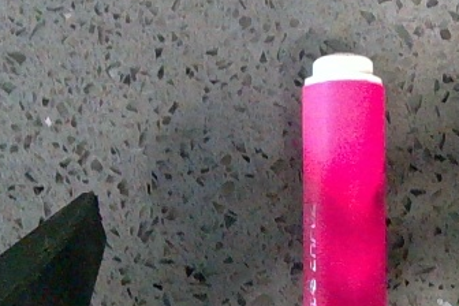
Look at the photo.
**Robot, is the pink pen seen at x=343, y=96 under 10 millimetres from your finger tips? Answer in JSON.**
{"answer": false}

